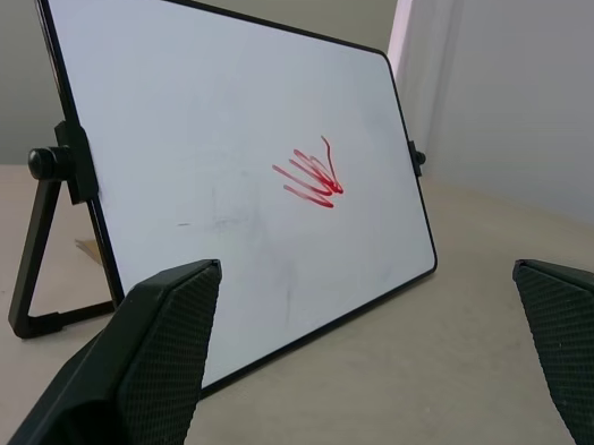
Camera-to-pixel (204, 351) range?
A. 4.3 centimetres B. 9.3 centimetres
Answer: B. 9.3 centimetres
Which one's nearer, pixel (236, 17) or pixel (43, 245)?
A. pixel (43, 245) B. pixel (236, 17)
Answer: A. pixel (43, 245)
What distance separates pixel (429, 293) from the camera?
A. 162.3 centimetres B. 16.2 centimetres C. 75.2 centimetres D. 34.9 centimetres
Answer: D. 34.9 centimetres
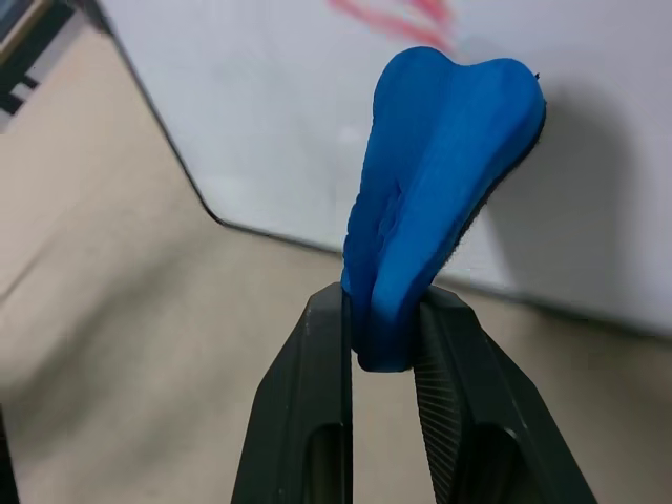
Camera-to-pixel (319, 391) range?
A. 6.2 centimetres B. 27.7 centimetres C. 13.1 centimetres D. 2.9 centimetres
Answer: A. 6.2 centimetres
Which one's nearer, pixel (82, 321) or pixel (650, 71)?
A. pixel (650, 71) B. pixel (82, 321)
Answer: A. pixel (650, 71)
What distance separates pixel (135, 398) from the camera?
A. 21.3 centimetres B. 10.2 centimetres C. 4.9 centimetres
Answer: A. 21.3 centimetres
